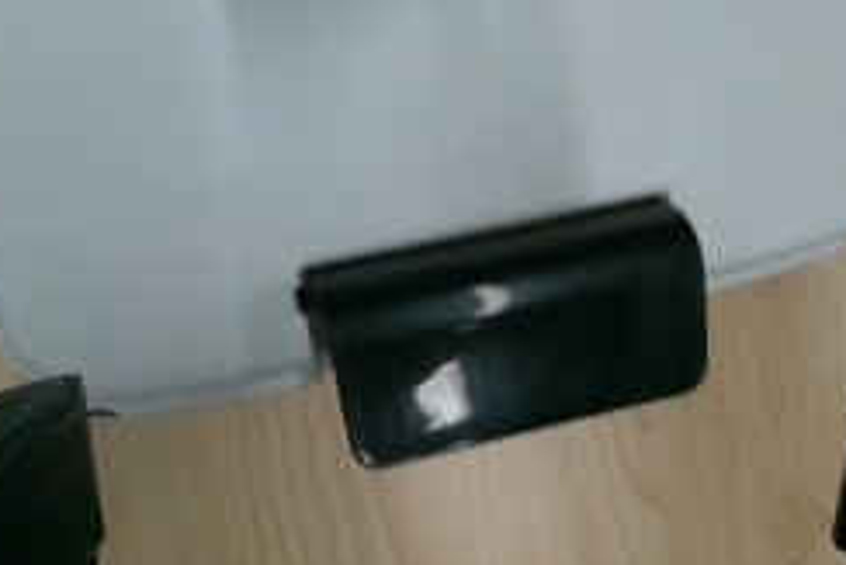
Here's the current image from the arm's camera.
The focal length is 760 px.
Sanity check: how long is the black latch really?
0.066m
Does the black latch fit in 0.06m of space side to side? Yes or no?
Yes
